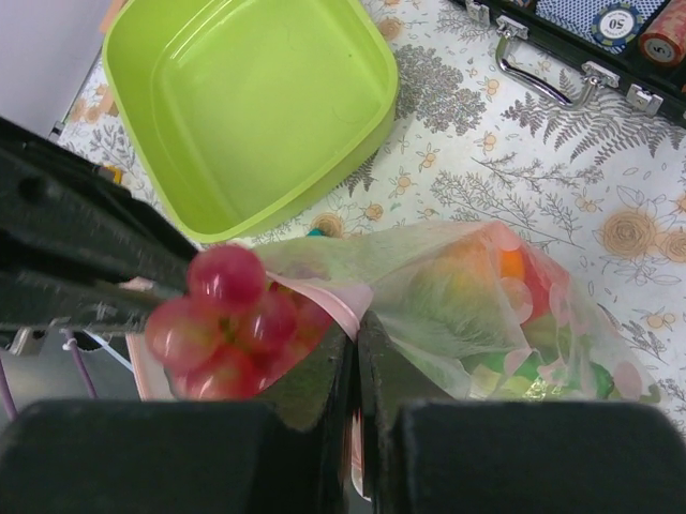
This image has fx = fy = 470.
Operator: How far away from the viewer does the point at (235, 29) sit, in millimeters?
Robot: Roughly 604 mm.
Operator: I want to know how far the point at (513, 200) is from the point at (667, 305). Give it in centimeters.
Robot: Roughly 15.7 cm.
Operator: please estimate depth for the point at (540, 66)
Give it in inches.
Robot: Roughly 17.7 in.
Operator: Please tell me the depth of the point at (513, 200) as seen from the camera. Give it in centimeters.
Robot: Roughly 43.9 cm.
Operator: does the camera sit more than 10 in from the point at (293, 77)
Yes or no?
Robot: Yes.
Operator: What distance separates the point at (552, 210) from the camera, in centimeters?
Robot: Roughly 42.4 cm.
